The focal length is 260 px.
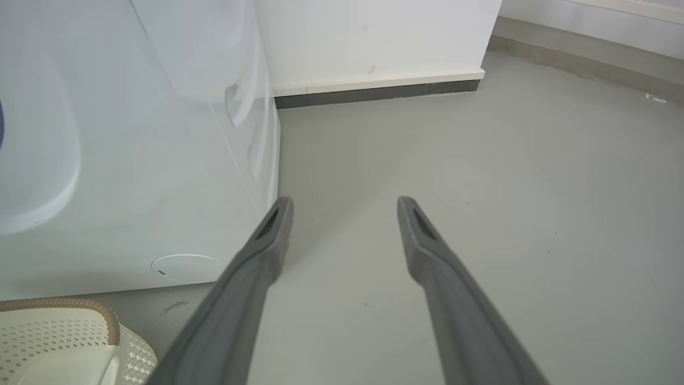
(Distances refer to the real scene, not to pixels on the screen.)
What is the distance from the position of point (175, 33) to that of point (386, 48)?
70.2 centimetres

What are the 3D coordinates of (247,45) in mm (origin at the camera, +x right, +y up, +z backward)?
(-180, 278, -505)

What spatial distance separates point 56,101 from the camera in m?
0.21

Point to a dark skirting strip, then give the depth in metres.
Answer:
(373, 91), 0.886 metres

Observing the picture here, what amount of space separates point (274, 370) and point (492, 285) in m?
0.41

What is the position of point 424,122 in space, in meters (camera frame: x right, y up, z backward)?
(0.261, 0.208, -0.819)

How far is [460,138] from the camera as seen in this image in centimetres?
76.2

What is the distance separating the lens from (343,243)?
1.820 ft

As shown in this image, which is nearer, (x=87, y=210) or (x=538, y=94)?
(x=87, y=210)

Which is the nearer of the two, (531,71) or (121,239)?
(121,239)

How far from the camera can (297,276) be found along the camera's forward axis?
51.2cm

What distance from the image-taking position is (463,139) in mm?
759

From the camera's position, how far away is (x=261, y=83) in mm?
604

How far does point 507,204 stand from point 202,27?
2.166 feet

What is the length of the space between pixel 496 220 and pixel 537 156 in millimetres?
278

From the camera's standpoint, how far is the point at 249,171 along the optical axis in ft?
1.35

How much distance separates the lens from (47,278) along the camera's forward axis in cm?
39.5

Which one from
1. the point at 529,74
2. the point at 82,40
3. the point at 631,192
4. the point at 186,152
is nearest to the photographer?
the point at 82,40
